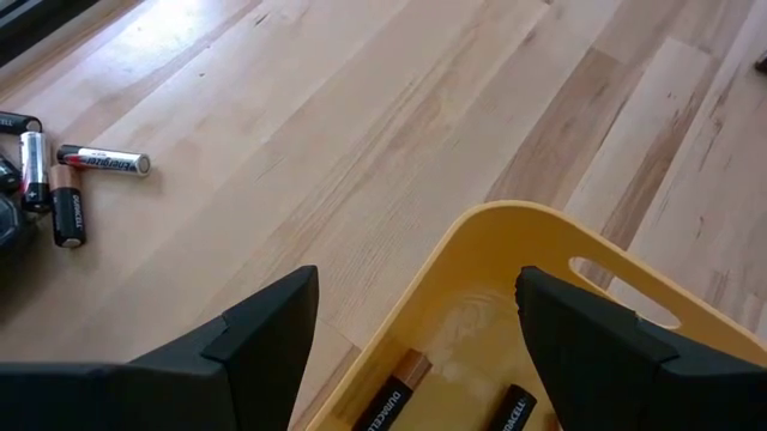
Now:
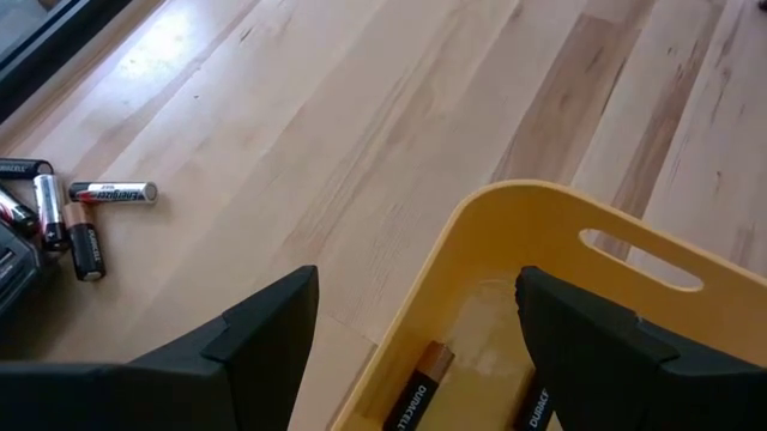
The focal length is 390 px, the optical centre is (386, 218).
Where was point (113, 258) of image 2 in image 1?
[95, 226]
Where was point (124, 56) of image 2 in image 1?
[132, 23]
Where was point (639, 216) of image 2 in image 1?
[624, 249]
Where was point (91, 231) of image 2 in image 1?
[76, 196]
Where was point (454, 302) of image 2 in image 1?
[437, 312]
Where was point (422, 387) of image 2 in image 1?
[396, 393]
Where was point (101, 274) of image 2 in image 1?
[80, 242]
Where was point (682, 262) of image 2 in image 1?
[663, 299]
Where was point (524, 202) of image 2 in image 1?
[520, 223]
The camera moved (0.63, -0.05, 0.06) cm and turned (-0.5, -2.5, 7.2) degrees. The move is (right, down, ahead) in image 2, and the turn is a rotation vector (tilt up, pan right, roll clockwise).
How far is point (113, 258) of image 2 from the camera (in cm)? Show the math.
Same point in image 1: (95, 226)
Lens distortion: small
Corrected for the turn = (95, 226) rotated by (0.5, 2.5, -7.2) degrees = (124, 257)
Shift in x = 124 − 113 = 11 px
Pixels from centre = 124 − 386 = -262 px
Depth = (focal length × move right − pixels from centre × move ahead) / shift = (390 × 0.63 − (-262) × 0.06) / 11 = (245.7 − (-15.72)) / 11 = 261.42 / 11 = 23.8 cm
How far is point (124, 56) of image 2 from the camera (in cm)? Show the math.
Same point in image 1: (132, 23)
Lens distortion: small
Corrected for the turn = (132, 23) rotated by (0.5, 2.5, -7.2) degrees = (133, 56)
Shift in x = 133 − 124 = 9 px, too small to triangulate
Depth ≈ 28.9 cm
